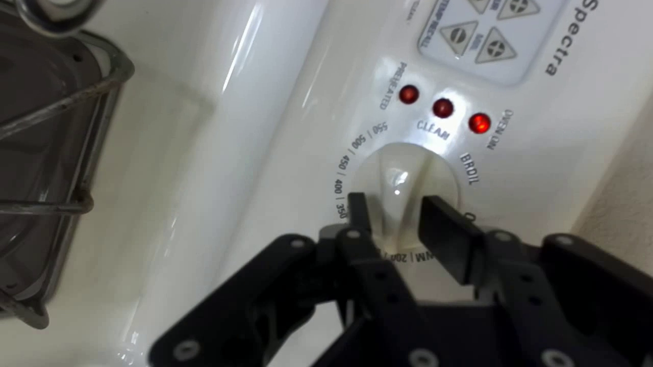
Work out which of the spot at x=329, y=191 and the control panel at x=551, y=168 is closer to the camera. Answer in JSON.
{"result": "control panel at x=551, y=168"}
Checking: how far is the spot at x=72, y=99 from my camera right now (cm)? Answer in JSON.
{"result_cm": 23.1}
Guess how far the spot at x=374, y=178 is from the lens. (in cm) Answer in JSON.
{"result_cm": 18.3}
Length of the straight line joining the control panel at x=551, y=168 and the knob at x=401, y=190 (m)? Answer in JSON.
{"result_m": 0.064}
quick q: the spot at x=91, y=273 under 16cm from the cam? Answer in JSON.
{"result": false}
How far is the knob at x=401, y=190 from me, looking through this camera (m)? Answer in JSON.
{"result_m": 0.176}
